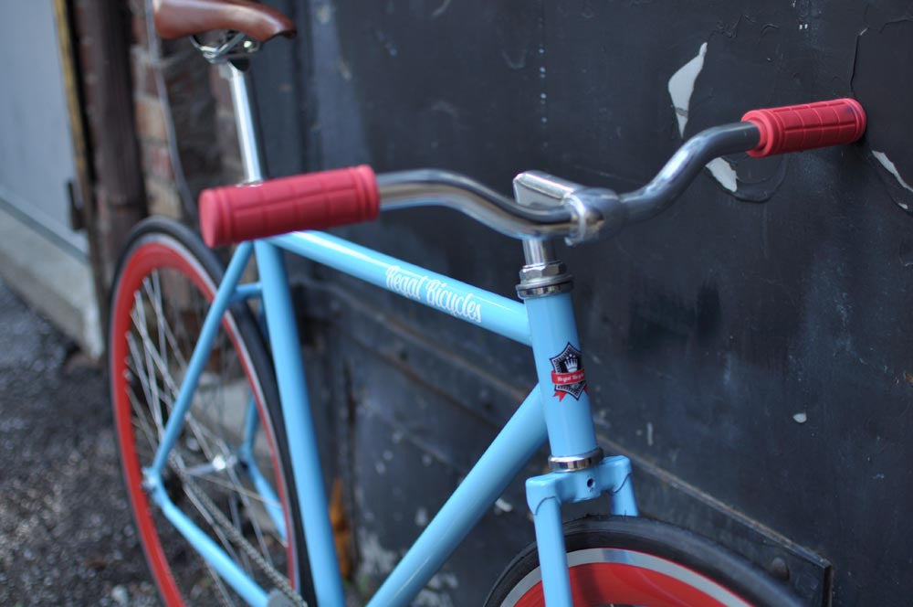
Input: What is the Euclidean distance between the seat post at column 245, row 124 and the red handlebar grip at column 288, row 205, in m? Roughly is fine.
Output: 0.7 m.
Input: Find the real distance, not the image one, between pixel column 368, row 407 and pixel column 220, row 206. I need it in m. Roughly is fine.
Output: 1.2 m.
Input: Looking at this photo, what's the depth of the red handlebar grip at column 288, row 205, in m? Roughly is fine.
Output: 1.0 m.
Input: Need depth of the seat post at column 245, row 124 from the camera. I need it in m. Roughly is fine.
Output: 1.6 m.
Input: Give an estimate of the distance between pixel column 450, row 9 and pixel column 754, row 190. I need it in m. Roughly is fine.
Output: 0.5 m.
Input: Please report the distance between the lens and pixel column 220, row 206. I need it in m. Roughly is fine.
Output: 1.0 m.
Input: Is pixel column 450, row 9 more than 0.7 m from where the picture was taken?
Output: Yes.
